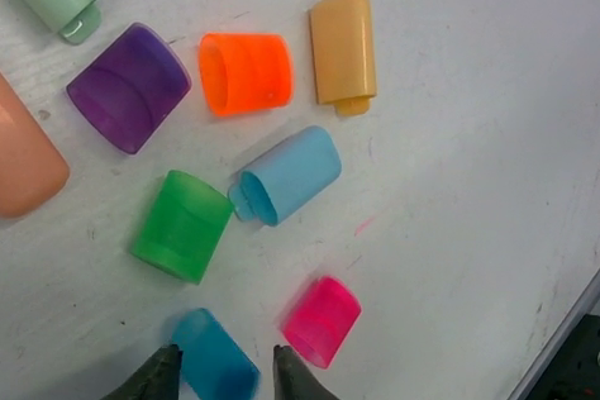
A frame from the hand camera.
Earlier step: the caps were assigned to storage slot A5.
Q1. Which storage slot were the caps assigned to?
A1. Slot A5

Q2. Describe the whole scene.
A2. Several colourful plastic pieces that look like marker or highlighter caps are scattered on a scuffed white surface. Their colours include purple, orange, yellow-tan, green, pink, peach and shades of blue. Two dark gripper fingers reach in from the bottom edge.

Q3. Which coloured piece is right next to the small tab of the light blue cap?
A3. The bright green piece is right next to the light blue cap's tab.

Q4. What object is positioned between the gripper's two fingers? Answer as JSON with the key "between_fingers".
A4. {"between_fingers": "blue plastic cap"}

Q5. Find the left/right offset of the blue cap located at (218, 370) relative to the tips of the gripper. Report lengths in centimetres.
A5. Left by 0.5 centimetres

